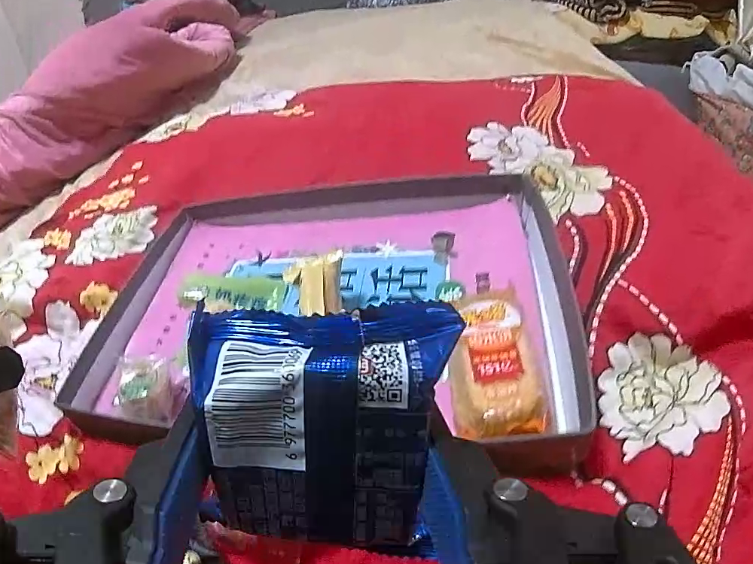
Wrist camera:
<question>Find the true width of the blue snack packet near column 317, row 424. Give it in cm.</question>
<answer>Around 4.8 cm.</answer>
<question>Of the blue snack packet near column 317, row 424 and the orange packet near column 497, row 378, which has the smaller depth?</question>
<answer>The blue snack packet.</answer>
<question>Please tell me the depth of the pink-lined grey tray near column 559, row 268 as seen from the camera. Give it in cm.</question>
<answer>Around 25.1 cm.</answer>
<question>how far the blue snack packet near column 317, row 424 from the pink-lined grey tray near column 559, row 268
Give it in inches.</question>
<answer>Around 8.6 in.</answer>
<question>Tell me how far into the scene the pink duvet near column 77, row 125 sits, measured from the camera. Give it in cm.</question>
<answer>Around 73.0 cm.</answer>
